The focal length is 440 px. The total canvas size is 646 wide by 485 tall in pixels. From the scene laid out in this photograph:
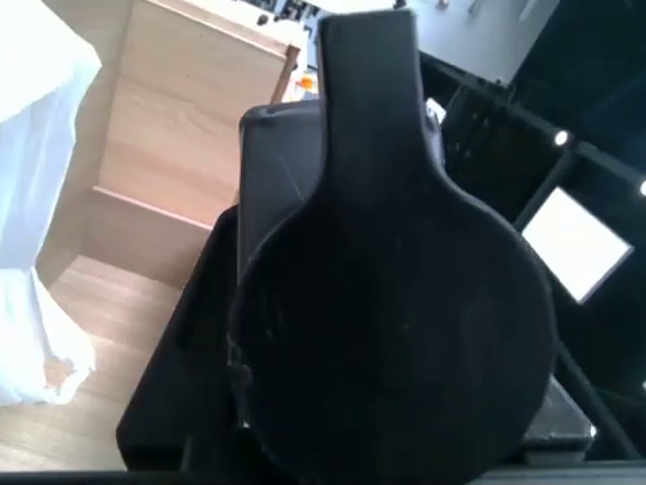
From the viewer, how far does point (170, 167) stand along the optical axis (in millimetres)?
741

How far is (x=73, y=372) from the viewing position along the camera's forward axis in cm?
42.5

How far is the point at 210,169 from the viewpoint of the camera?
0.75m

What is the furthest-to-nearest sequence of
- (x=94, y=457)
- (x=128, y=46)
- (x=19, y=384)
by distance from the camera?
(x=128, y=46), (x=94, y=457), (x=19, y=384)

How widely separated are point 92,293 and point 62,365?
1.049 ft

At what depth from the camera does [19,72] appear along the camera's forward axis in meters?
0.25

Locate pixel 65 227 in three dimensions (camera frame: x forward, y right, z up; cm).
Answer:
(66.2, -41.1, 2.5)

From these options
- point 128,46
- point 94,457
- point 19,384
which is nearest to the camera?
point 19,384

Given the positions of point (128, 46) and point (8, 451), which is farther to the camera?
point (128, 46)

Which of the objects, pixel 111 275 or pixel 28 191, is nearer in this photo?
pixel 28 191

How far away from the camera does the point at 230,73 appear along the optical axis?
2.239ft

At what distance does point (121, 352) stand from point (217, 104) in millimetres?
418

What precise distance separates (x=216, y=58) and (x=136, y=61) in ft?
0.41

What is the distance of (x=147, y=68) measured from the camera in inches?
26.39

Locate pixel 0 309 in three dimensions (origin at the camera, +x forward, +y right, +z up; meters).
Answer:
(0.415, -0.328, -0.068)

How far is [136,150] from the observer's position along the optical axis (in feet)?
2.38

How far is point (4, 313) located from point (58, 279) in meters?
0.31

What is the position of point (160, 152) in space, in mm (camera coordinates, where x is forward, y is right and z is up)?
(730, -279, 154)

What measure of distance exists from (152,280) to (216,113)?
1.103 feet

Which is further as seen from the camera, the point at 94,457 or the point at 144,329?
the point at 144,329

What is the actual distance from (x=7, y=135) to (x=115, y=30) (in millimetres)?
311

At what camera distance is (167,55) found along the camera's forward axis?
0.67m

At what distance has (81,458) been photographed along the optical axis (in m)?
0.49
